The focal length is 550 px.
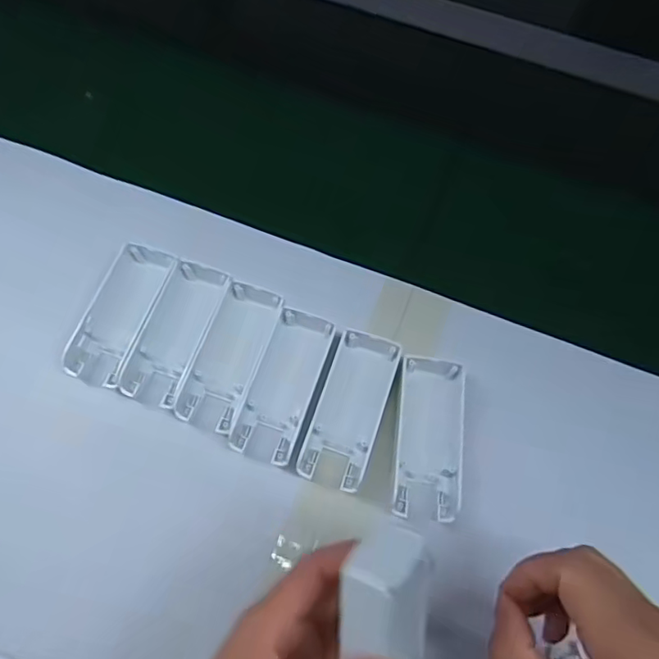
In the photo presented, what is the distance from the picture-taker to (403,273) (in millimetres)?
568

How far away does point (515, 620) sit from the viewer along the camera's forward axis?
0.271m

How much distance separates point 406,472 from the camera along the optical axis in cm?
38.5

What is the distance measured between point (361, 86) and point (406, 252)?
0.172 meters

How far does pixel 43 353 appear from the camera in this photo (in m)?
0.455

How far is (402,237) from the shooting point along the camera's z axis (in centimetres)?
56.3

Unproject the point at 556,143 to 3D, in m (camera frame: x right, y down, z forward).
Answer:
(0.210, -0.172, 0.511)

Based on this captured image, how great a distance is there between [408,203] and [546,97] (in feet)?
0.509

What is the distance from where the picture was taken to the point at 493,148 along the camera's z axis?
0.530m

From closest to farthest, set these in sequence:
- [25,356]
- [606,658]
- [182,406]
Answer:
[606,658], [182,406], [25,356]

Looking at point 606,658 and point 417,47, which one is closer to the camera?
point 606,658

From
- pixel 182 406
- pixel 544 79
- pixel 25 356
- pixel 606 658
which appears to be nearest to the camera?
pixel 606 658

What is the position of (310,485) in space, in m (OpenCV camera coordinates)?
(-0.013, 0.107, 0.378)

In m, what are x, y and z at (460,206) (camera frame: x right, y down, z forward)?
(0.130, -0.122, 0.548)

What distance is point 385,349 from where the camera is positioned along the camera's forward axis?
404 millimetres

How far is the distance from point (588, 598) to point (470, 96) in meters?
0.447

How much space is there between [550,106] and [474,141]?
7.1cm

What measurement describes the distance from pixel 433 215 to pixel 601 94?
177 mm

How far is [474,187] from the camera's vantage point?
0.542m

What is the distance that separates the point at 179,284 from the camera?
42.7 centimetres

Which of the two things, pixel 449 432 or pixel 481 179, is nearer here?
pixel 449 432

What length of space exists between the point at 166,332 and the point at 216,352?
0.041m

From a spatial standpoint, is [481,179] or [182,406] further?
[481,179]
